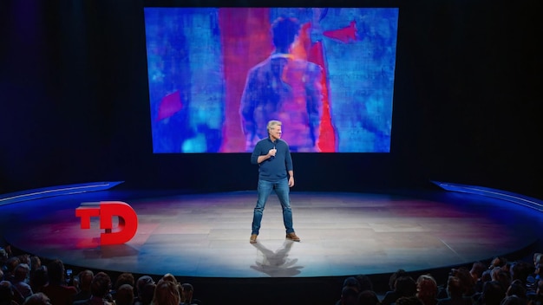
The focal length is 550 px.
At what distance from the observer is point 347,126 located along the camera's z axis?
10562 millimetres

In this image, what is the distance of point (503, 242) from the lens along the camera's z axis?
6699mm

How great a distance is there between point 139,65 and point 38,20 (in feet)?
6.38

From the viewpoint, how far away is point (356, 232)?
284 inches

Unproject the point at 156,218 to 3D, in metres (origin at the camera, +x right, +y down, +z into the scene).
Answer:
(-1.70, 0.98, 8.17)

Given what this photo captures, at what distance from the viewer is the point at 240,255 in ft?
20.0

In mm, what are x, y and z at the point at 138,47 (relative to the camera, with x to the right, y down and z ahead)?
(-2587, -2048, 10766)

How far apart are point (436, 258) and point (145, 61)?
23.3 ft

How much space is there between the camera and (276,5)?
10484 millimetres

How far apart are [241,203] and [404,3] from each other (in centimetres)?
491

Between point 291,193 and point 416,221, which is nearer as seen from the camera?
point 416,221

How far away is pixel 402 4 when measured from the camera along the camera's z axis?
10562mm

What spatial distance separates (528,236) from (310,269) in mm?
3199

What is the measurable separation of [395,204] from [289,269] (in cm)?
419

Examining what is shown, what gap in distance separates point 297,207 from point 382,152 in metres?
2.46

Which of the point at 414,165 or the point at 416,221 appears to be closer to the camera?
the point at 416,221

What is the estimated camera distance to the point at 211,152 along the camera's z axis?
34.8 ft

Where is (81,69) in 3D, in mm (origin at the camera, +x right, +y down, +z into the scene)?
(-3635, -1582, 10578)

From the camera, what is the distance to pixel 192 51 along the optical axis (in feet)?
34.1

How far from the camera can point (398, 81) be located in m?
10.9
